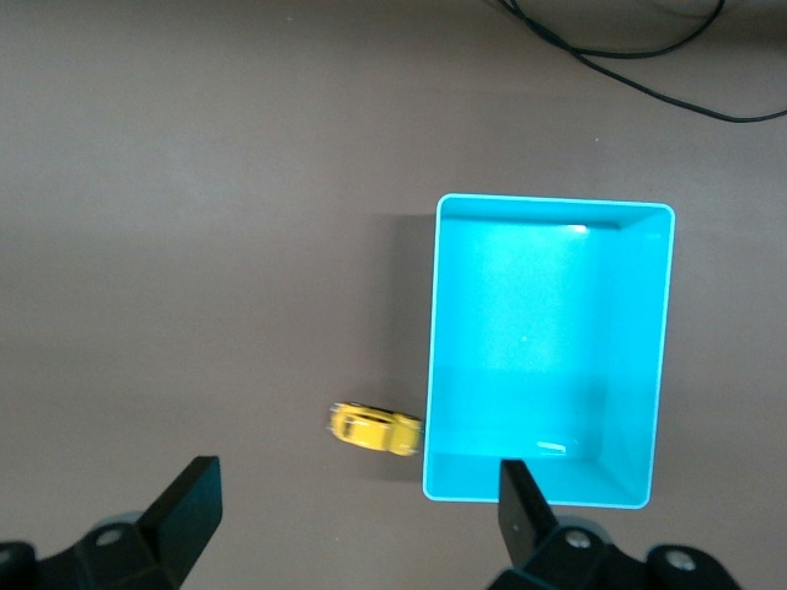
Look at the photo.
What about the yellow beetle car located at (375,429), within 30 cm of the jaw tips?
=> no
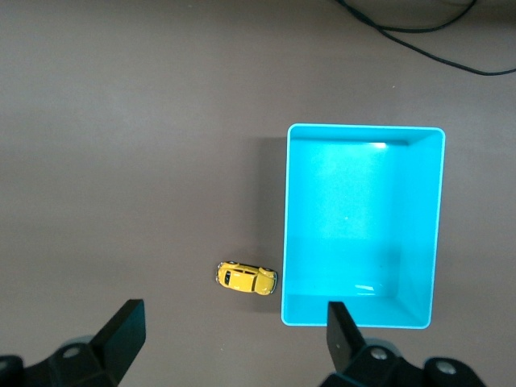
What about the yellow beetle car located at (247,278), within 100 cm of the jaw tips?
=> yes
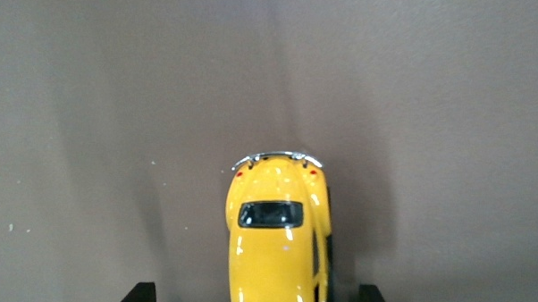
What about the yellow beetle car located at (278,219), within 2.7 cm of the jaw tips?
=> no
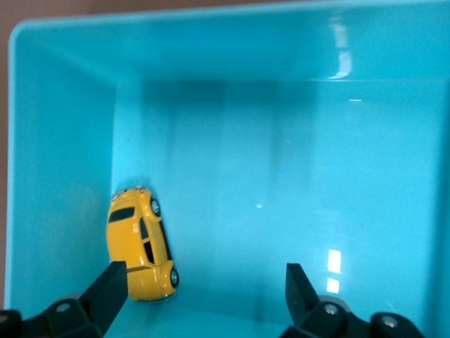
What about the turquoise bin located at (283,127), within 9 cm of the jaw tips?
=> no
